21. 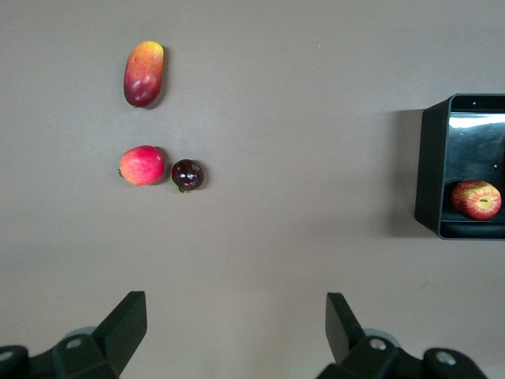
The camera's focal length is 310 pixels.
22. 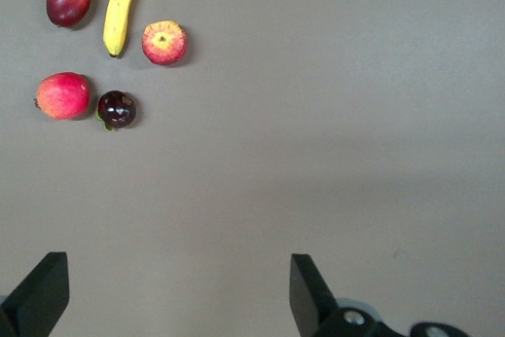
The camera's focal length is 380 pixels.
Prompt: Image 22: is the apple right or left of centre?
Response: Left.

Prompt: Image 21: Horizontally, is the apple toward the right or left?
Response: Right.

